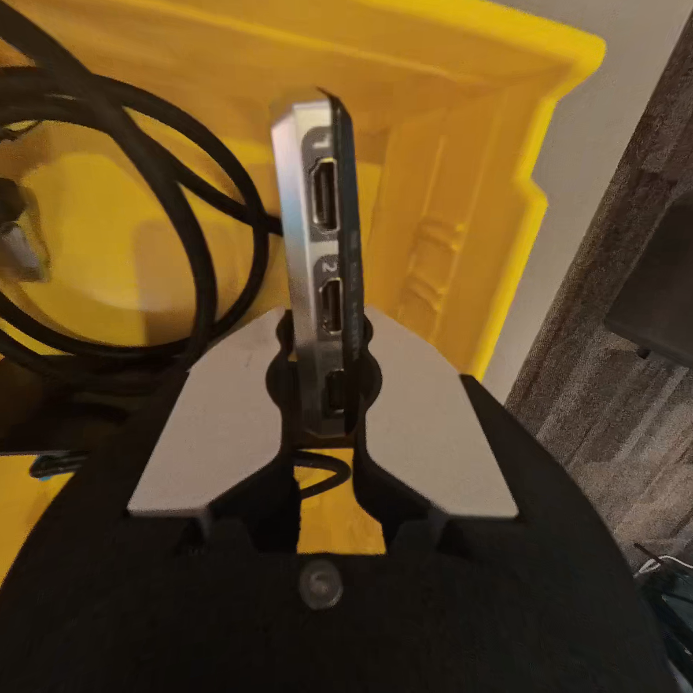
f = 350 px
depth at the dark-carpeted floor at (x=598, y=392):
133.5 centimeters.
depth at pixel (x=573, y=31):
8.4 centimeters.
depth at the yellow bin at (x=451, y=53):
9.1 centimeters.
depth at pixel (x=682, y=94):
90.8 centimeters.
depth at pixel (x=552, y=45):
8.4 centimeters.
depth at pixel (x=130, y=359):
17.5 centimeters.
